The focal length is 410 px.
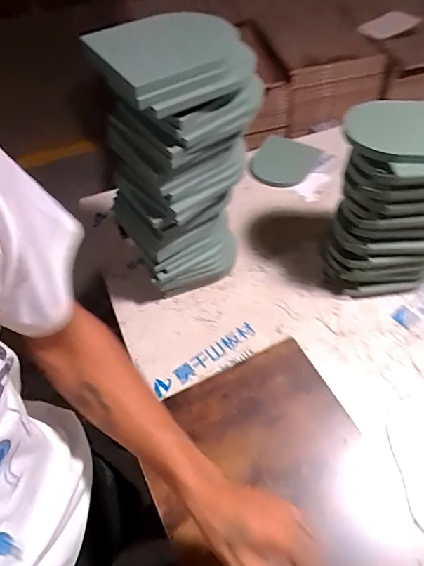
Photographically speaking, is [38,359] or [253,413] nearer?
[38,359]

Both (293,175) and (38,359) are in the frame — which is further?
(293,175)

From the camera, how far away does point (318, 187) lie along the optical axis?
0.927 meters

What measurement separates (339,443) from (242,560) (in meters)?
0.290

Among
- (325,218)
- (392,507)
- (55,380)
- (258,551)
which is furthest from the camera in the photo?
(325,218)

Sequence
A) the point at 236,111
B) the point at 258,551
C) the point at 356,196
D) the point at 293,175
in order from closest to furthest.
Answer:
the point at 258,551
the point at 236,111
the point at 356,196
the point at 293,175

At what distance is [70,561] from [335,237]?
616mm

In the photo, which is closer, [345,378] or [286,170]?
[345,378]

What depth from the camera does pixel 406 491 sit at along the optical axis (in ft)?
1.886

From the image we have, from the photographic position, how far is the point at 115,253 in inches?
36.23

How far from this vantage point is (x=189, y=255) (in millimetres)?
700

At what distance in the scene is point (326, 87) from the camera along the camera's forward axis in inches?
50.26

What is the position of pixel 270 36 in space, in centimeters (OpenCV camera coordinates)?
(19.8, -83.2, 137.1)

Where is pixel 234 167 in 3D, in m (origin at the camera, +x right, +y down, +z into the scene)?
(0.032, -0.164, 0.577)

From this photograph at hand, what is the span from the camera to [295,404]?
2.120 feet

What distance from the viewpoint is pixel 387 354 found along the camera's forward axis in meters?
0.704

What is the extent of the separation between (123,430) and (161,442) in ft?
0.137

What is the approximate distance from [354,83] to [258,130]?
31.7 cm

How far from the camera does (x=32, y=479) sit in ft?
1.170

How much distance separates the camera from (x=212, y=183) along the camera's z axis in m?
0.584

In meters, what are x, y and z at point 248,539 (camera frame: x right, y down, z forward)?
(0.034, 0.238, 0.376)

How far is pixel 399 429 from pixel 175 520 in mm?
358

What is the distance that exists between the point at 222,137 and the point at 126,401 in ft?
1.155
